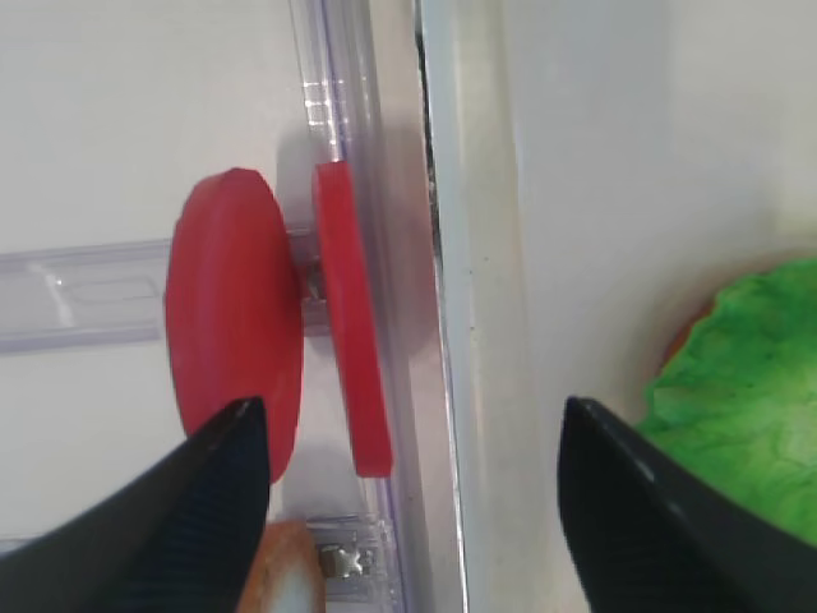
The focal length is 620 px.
In the wrist cam view, is the tomato slices at (x=236, y=346) up or down from where the gripper points, and by how much (centimetres)? Up: 0.6 cm
if the hand moves 1 cm straight ahead, does it still fall short of the tomato slices at (x=236, y=346) Yes
Where's the tomato slices at (x=236, y=346) relative to the claw, left or right? Left
